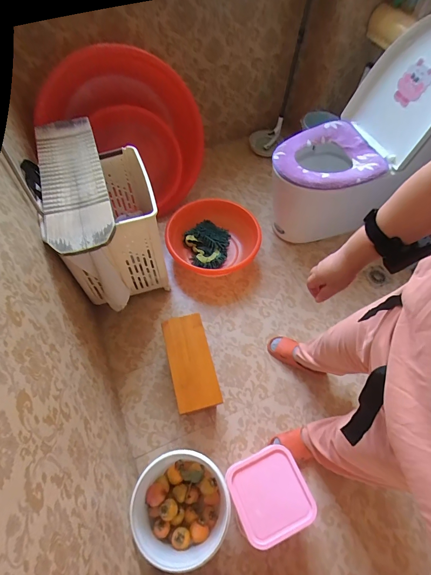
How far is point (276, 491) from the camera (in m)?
0.852
